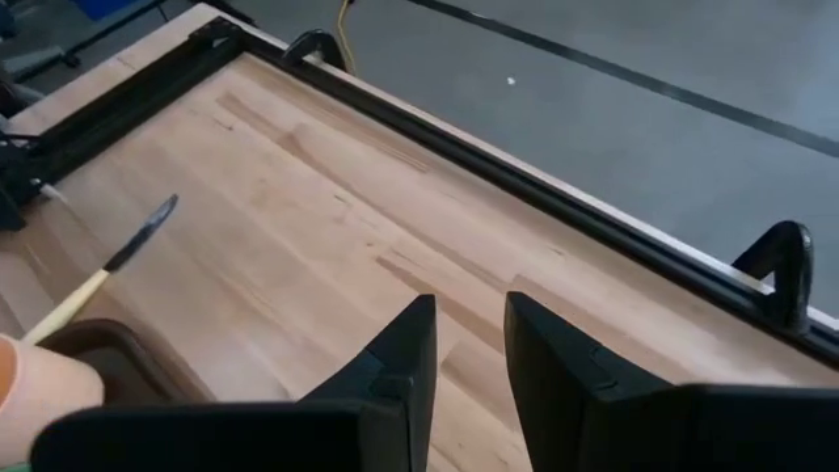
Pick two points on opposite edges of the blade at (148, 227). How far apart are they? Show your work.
Real span ≈ 10.1 cm
Opposite edges: (109, 270), (177, 198)
Span in pixels = √((177 - 109)² + (270 - 198)²) = 99 px
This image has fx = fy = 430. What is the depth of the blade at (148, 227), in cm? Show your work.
Distance = focal length × real span / span in pixels = 430 × 10.1 / 99 = 43.9 cm
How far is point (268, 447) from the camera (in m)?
0.036
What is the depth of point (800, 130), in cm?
161.1
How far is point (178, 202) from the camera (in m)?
0.480
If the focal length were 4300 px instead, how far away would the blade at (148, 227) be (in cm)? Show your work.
Distance = focal length × real span / span in pixels = 4300 × 10.1 / 99 = 438.7 cm
